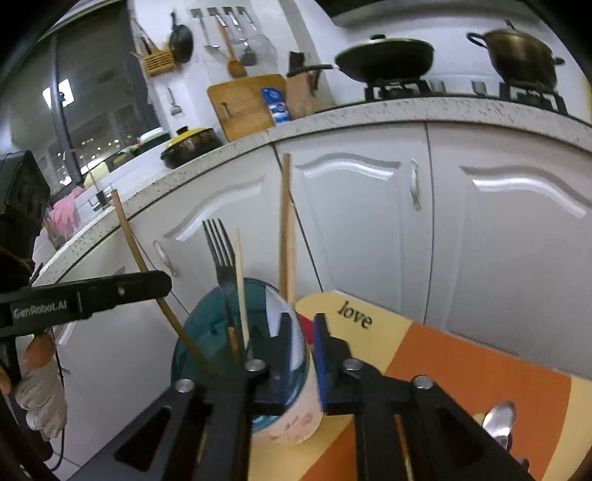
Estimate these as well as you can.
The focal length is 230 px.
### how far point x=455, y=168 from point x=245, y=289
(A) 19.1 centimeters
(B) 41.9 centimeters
(B)

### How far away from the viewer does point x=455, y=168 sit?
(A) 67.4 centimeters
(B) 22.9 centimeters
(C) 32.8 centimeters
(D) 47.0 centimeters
(C)

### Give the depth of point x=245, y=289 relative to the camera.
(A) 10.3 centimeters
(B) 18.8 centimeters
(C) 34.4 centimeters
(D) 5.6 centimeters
(B)

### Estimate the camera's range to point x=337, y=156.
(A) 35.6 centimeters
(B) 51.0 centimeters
(B)

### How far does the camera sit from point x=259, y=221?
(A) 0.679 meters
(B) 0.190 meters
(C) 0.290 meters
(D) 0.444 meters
(A)

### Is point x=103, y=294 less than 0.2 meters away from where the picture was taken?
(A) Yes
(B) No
(A)

